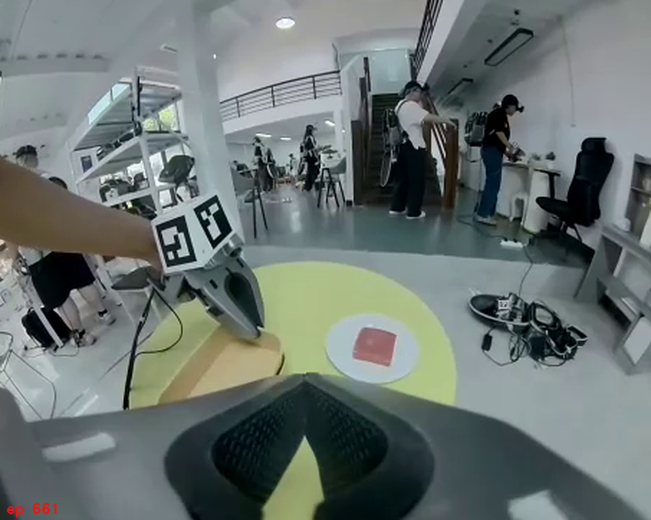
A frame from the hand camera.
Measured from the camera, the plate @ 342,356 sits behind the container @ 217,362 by 5 centimeters.
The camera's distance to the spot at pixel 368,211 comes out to 286 centimeters.
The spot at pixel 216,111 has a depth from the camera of 154 centimeters.
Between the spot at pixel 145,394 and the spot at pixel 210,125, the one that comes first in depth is the spot at pixel 145,394.
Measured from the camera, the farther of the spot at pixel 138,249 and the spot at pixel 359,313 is the spot at pixel 359,313.
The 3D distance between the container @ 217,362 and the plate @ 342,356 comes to 19 centimeters.
